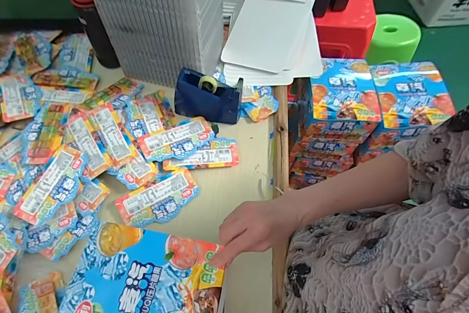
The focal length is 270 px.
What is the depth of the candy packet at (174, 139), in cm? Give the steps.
Edge pixels: (142, 154), (211, 128)
Physical size ≈ 14.6 cm
Size in pixels = √((211 - 142)² + (154 - 128)²) = 74 px
Distance from the camera = focal length × physical size / size in pixels = 270 × 14.6 / 74 = 53.3 cm
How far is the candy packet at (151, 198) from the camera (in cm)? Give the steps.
Edge pixels: (122, 219), (196, 183)
Physical size ≈ 15.1 cm
Size in pixels = √((196 - 122)² + (219 - 183)²) = 82 px
Distance from the camera = focal length × physical size / size in pixels = 270 × 15.1 / 82 = 49.7 cm
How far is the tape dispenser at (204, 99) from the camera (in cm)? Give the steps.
Edge pixels: (174, 91), (240, 103)
Physical size ≈ 13.7 cm
Size in pixels = √((240 - 174)² + (103 - 91)²) = 67 px
Distance from the camera = focal length × physical size / size in pixels = 270 × 13.7 / 67 = 55.2 cm
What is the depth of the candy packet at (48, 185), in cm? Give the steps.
Edge pixels: (81, 153), (27, 223)
Physical size ≈ 15.5 cm
Size in pixels = √((81 - 27)² + (223 - 153)²) = 88 px
Distance from the camera = focal length × physical size / size in pixels = 270 × 15.5 / 88 = 47.6 cm
